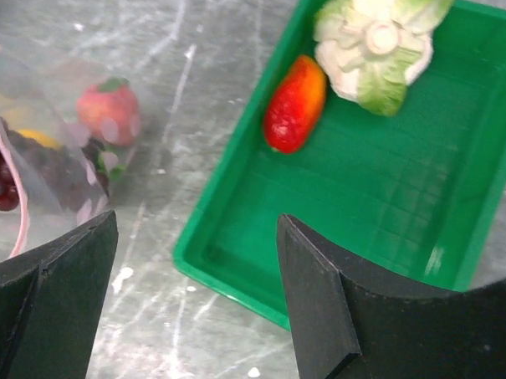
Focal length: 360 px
What's the along-axis gap between the gripper tips and the green tray at [385, 195]? In m, please. Roughly is fine.
Answer:
0.16 m
Align with the green tray at [385, 195]: left or right?
Answer:
right
